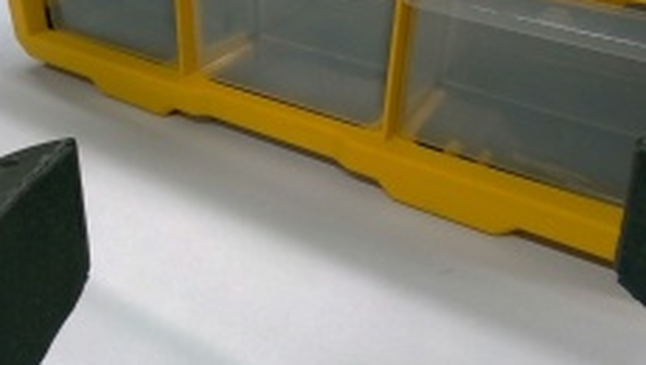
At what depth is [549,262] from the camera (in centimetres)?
25.4

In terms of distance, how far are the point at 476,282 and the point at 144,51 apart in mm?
222

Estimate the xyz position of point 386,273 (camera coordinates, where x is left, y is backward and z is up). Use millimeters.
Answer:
(-25, -245, -35)

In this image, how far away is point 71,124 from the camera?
33.0 cm

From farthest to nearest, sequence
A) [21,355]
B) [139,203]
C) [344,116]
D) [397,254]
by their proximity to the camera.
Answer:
[344,116], [139,203], [397,254], [21,355]

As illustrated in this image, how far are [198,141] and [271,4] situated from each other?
83 millimetres

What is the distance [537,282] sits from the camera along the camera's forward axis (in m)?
0.244

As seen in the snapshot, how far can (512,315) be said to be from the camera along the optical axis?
0.753 ft

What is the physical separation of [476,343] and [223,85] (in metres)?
0.183

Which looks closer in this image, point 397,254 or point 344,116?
point 397,254

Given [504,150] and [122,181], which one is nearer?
[504,150]

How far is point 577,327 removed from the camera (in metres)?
0.227

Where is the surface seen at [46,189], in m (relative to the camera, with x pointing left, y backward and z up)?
(0.039, -0.085, -0.001)

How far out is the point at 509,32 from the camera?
0.772 feet

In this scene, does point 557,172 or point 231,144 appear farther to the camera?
point 231,144

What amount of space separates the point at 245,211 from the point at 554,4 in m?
0.151

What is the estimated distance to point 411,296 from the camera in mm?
235

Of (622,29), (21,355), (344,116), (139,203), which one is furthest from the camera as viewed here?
(344,116)

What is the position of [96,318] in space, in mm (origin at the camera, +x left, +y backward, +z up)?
(81, -220, -48)

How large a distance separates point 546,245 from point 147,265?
0.164 m

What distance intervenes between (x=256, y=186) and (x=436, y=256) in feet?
0.293

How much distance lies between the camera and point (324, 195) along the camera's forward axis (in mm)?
286

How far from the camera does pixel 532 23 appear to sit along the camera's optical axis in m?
0.216
